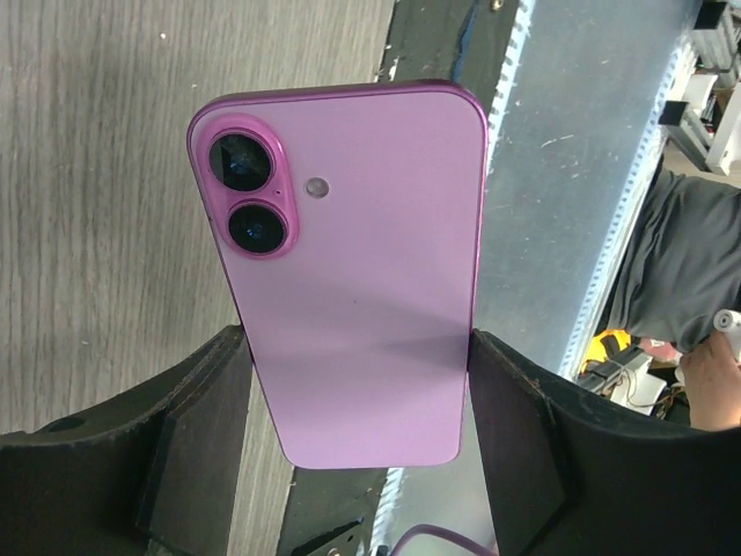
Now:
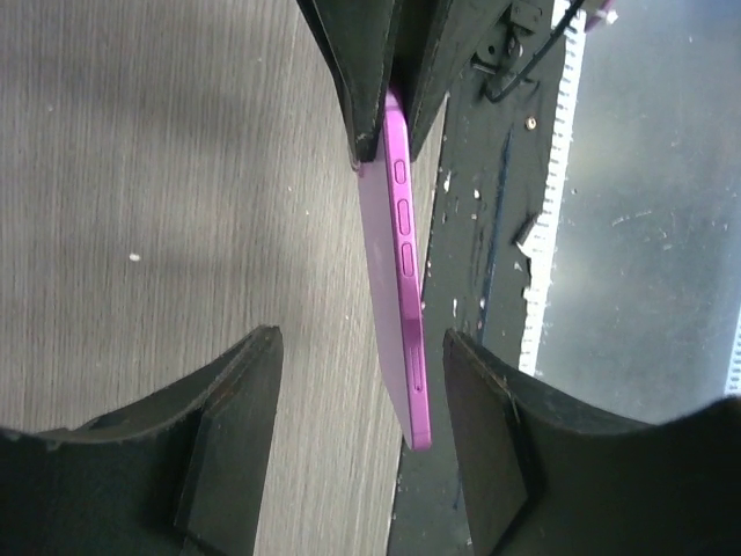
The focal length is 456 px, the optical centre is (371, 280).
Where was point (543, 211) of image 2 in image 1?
[488, 123]
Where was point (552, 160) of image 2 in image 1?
[507, 58]
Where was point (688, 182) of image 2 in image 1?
[604, 108]
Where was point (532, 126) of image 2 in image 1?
[497, 7]
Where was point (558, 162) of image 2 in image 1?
[511, 63]
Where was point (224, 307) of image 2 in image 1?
[40, 243]
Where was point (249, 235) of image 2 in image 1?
[86, 114]
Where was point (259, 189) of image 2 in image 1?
[104, 24]
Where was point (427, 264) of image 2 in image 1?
hidden
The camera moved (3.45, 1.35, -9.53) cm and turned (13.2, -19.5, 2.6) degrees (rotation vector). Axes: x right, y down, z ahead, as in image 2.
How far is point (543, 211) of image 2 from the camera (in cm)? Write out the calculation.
Same point in image 1: (488, 123)
Lens distortion: small
Corrected for the turn = (488, 123) rotated by (-13.2, 19.5, -2.6) degrees = (659, 210)
Parallax in x = 659 − 543 = 116 px
Pixels from centre = 659 − 371 = 288 px
Depth = (focal length × move right − pixels from centre × move ahead) ÷ parallax = (456 × 3.45 − 288 × (-9.53)) ÷ 116 = (1573.2 − (-2744.64)) ÷ 116 = 4317.84 ÷ 116 = 37.2 cm
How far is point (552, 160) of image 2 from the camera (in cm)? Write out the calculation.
Same point in image 1: (507, 58)
Lens distortion: small
Corrected for the turn = (507, 58) rotated by (-13.2, 19.5, -2.6) degrees = (671, 142)
Parallax in x = 671 − 552 = 119 px
Pixels from centre = 671 − 371 = 300 px
Depth = (focal length × move right − pixels from centre × move ahead) ÷ parallax = (456 × 3.45 − 300 × (-9.53)) ÷ 119 = (1573.2 − (-2859)) ÷ 119 = 4432.2 ÷ 119 = 37.2 cm
